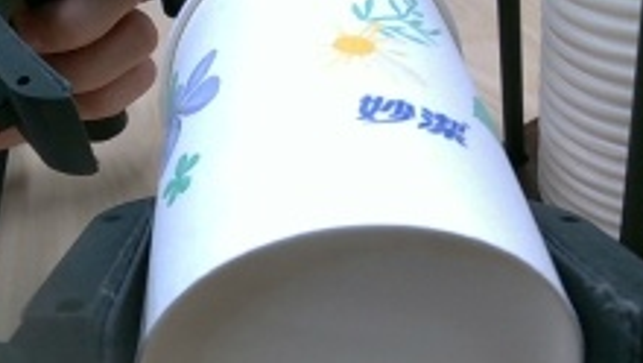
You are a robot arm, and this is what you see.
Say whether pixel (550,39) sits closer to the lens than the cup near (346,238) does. No
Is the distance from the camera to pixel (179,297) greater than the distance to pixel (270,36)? No
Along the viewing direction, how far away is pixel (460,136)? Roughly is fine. The range from the camera to pixel (460,136) is 0.07 meters.
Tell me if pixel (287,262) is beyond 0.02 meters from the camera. Yes
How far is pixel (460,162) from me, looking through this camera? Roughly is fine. From the look of it, pixel (460,162) is 0.06 meters from the camera.
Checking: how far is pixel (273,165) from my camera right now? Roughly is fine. Pixel (273,165) sits 0.06 meters from the camera.
